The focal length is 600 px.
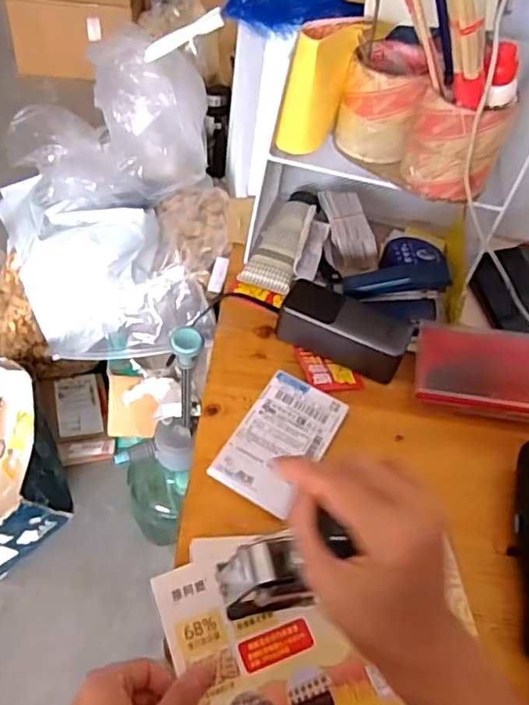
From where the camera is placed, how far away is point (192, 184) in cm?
102.8

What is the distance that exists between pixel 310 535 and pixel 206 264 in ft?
2.27

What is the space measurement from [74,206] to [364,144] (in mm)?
604

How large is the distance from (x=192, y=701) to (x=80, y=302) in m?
0.69

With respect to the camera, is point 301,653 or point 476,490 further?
point 476,490

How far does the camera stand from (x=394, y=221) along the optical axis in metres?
0.81

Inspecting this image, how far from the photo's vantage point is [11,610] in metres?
0.91

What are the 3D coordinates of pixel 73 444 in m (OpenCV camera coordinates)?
(-0.329, 0.155, 1.016)

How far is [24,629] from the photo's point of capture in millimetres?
898

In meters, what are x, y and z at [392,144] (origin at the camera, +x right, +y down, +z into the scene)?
(0.120, -0.199, 0.569)

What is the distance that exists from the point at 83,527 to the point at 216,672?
0.65m

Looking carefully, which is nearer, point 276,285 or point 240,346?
point 240,346

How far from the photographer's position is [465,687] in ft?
1.05

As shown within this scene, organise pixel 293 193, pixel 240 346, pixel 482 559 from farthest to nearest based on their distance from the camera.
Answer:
pixel 293 193 > pixel 240 346 > pixel 482 559

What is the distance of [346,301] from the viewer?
660 millimetres

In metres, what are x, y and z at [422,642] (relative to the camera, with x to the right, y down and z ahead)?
(0.077, 0.144, 0.320)

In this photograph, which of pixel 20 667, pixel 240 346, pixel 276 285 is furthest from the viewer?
pixel 20 667

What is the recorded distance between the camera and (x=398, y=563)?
0.994 ft

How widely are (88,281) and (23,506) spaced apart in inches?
14.33

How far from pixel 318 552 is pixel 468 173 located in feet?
1.22

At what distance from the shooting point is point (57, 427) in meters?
1.00

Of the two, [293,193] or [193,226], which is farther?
[193,226]

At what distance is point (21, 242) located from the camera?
41.28 inches
